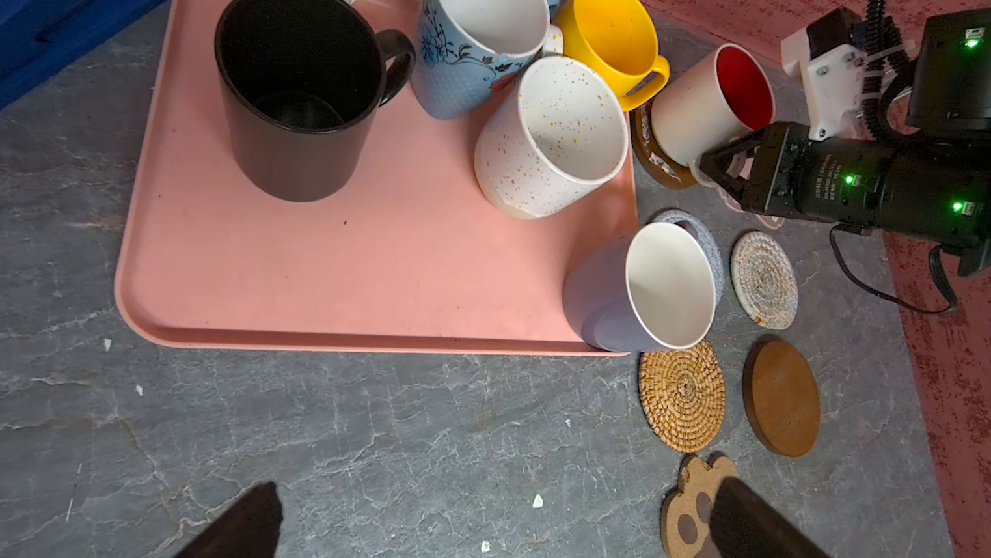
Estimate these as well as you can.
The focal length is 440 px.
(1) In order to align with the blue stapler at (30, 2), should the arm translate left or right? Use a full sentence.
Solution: The blue stapler at (30, 2) is positioned to the gripper's left.
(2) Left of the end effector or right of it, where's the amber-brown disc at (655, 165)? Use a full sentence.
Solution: To center on the amber-brown disc at (655, 165), the arm must translate right.
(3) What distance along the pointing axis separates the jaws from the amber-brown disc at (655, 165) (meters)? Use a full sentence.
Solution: In the gripper's forward direction, the gap from the tips to the amber-brown disc at (655, 165) measures 0.379 m.
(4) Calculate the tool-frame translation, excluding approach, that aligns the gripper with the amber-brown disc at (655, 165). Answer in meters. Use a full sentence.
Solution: To center the amber-brown disc at (655, 165) on the tool axis, the gripper moves 0.168 m right and 0.038 m down.
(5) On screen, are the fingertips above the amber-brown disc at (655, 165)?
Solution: No.
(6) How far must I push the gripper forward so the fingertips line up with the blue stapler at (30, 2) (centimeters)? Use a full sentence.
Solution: Looking down the gripper's axis, the fingertips are behind the blue stapler at (30, 2) by 20.0 cm.
